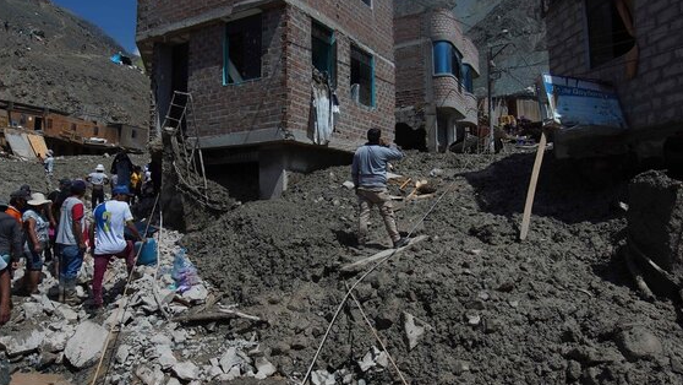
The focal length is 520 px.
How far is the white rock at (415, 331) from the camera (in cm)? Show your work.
Edge pixels: (406, 311), (412, 349)
Physical size ≈ 38.6 cm
Apparent size = √((412 - 406)² + (349 - 311)²) = 38 px
Distance from the camera = focal length · physical size / apparent size = 520 · 38.6 / 38 = 528.2 cm
